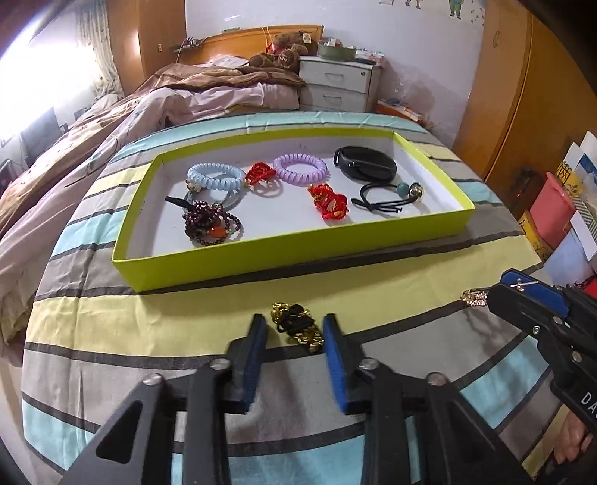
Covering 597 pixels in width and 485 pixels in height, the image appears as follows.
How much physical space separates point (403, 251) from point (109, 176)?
379 mm

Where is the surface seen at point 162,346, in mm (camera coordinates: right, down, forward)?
(-80, 51, 114)

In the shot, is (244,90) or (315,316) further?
(244,90)

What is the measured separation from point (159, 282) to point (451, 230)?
9.07 inches

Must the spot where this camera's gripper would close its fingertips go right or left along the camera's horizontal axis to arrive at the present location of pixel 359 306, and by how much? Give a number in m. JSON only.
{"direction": "right", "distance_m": 0.039}

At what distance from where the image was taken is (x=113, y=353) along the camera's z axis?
0.346 feet

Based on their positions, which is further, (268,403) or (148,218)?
(148,218)

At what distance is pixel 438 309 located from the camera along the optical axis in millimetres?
134

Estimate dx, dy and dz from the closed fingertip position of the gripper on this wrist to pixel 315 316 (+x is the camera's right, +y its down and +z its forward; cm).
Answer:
(1.1, -0.2, 0.1)

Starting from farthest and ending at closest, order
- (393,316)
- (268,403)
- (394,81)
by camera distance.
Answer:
(394,81) > (393,316) > (268,403)

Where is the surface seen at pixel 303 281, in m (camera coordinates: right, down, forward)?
(0.005, 0.013, 0.145)

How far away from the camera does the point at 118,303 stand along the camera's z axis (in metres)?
0.126

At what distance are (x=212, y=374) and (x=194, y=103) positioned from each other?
928 mm

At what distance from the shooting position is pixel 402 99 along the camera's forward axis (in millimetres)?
1113

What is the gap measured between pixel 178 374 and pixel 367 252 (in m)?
0.147

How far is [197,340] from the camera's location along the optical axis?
0.119 meters

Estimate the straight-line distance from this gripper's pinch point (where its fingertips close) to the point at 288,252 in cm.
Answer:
4.1

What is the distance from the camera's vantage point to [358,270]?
0.152 meters

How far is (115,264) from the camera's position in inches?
4.27

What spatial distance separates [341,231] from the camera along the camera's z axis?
0.130 m

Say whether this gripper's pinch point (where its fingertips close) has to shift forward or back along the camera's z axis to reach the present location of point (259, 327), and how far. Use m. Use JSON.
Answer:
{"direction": "back", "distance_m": 0.026}

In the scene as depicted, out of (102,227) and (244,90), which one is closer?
(102,227)

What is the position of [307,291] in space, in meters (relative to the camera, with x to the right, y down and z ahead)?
(0.007, 0.019, 0.142)

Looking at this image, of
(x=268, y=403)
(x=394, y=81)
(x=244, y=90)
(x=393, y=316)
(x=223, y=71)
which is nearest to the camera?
(x=268, y=403)

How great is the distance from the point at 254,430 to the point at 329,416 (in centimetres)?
3.9

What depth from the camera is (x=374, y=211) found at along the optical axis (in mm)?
184

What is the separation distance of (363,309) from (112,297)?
17.7 centimetres
